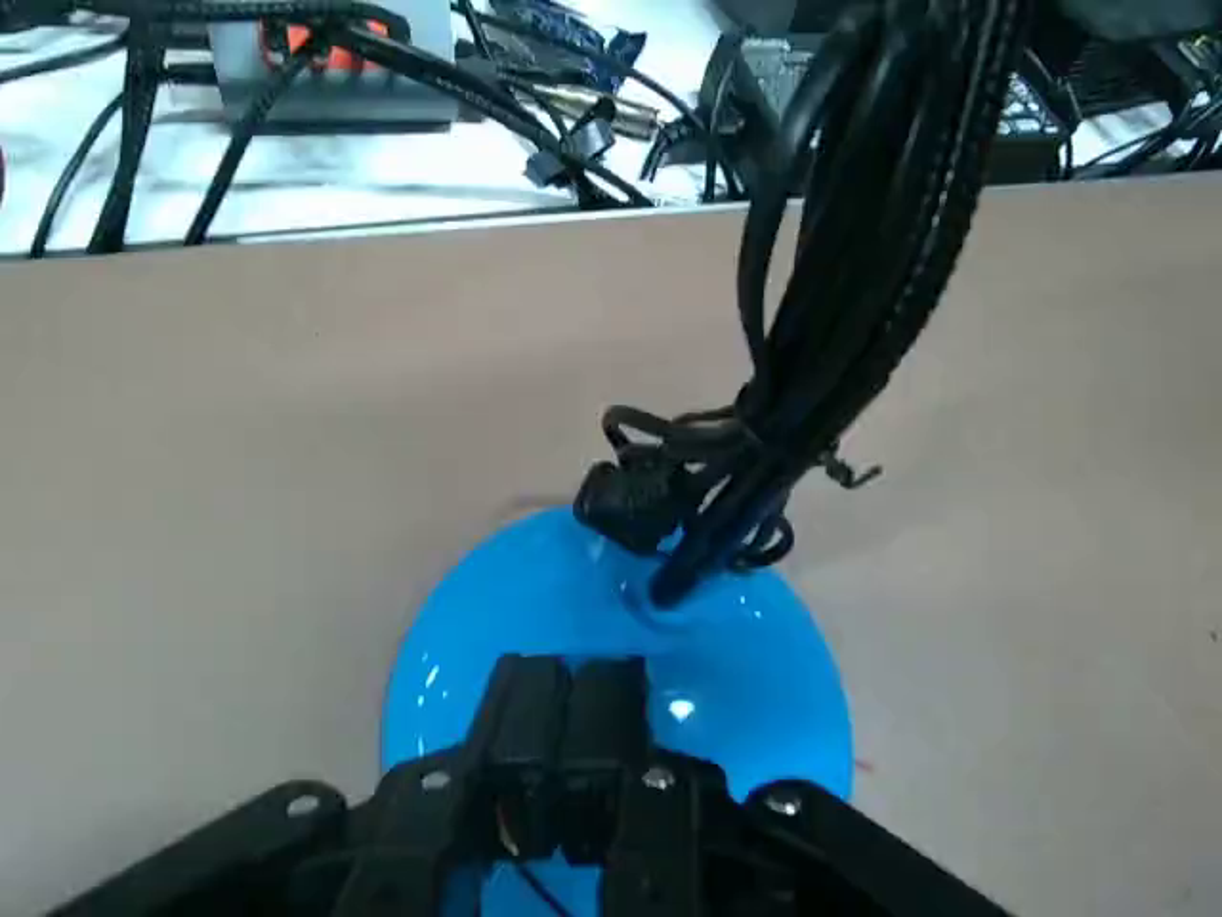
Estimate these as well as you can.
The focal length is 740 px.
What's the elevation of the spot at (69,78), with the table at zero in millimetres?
0

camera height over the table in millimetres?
227

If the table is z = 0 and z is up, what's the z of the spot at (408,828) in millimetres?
125

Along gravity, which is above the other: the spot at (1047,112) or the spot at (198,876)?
spot at (198,876)

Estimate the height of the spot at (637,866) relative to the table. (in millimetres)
136

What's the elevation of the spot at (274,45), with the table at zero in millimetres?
31

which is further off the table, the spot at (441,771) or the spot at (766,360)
spot at (766,360)

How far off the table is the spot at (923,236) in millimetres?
158

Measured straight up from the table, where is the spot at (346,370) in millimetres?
0

